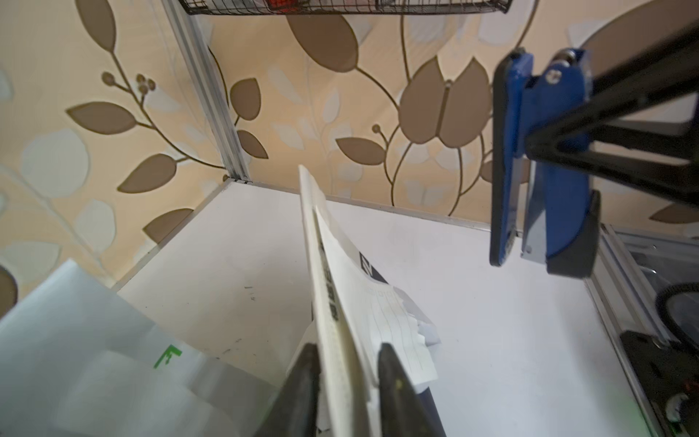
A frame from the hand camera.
**The surface at (478,60) or the surface at (616,409): which one is nearer the camera?**
The surface at (616,409).

**Work out which of the surface at (632,387) and the surface at (201,52) is closer to the camera.**
It looks like the surface at (632,387) is nearer.

**In the actual world, the surface at (478,60) is how far from the surface at (272,133)?**
They're about 419 mm apart.

**farther from camera: the surface at (86,168) or the surface at (272,133)?**
My answer is the surface at (272,133).

**How far is the surface at (542,14) from me, looking through this camera?**
Approximately 317 mm.

**How far is the surface at (616,409) from the surface at (542,14)?**
452 mm

